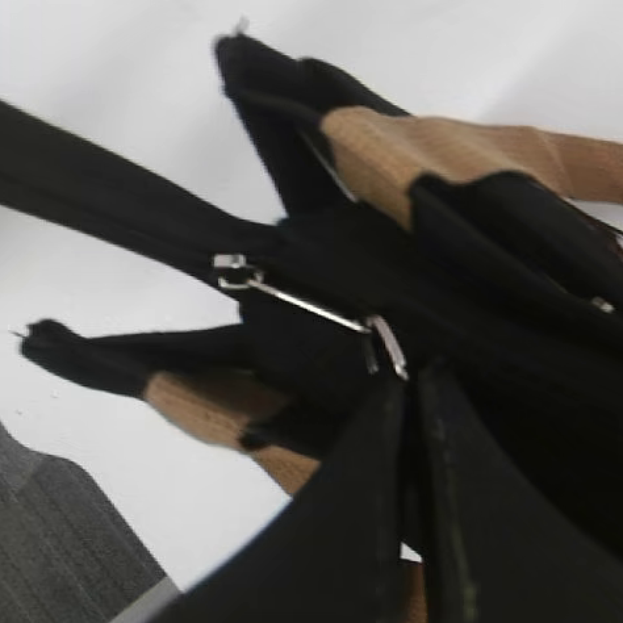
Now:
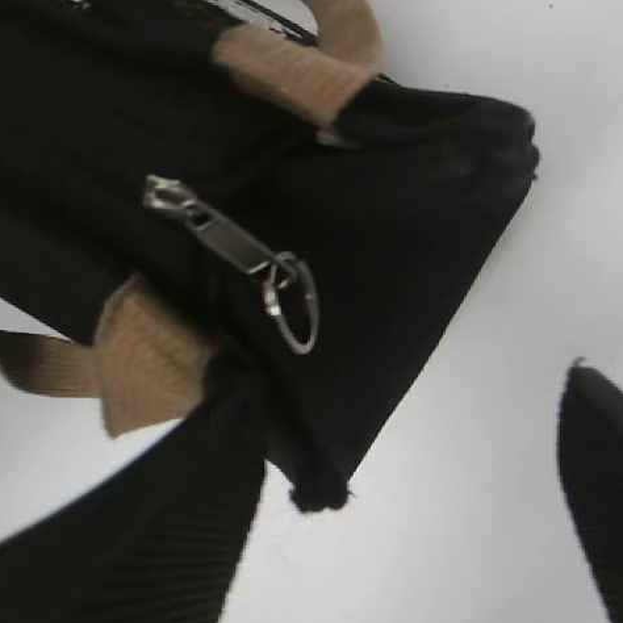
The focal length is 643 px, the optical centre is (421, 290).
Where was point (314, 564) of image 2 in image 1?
out of view
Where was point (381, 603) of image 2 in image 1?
out of view
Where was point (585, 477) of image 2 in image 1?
on the gripper
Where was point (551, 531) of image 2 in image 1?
out of view
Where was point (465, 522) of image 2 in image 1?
out of view
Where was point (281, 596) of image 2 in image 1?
out of view
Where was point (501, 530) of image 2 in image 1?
out of view
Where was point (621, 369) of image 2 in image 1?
out of view
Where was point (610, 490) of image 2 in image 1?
on the gripper
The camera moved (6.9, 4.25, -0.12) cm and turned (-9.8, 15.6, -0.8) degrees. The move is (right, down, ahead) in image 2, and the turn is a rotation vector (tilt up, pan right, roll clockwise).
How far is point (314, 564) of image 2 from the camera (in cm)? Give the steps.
Same point in image 1: out of view, so can't triangulate
Depth by eye ≈ 30.5 cm
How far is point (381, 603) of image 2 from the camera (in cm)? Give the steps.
Same point in image 1: out of view, so can't triangulate
Depth by eye ≈ 30.5 cm
